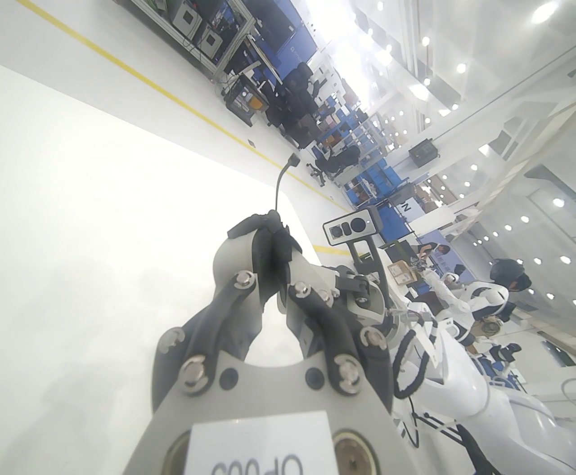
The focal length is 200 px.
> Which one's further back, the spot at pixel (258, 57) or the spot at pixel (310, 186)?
spot at pixel (310, 186)
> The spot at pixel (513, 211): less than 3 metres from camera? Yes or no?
no
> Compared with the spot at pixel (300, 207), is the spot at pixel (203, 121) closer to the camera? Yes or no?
yes
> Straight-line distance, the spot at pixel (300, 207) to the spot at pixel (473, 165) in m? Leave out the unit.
6.46
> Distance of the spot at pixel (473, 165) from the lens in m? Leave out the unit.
6.02
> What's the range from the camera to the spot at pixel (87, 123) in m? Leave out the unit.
0.37
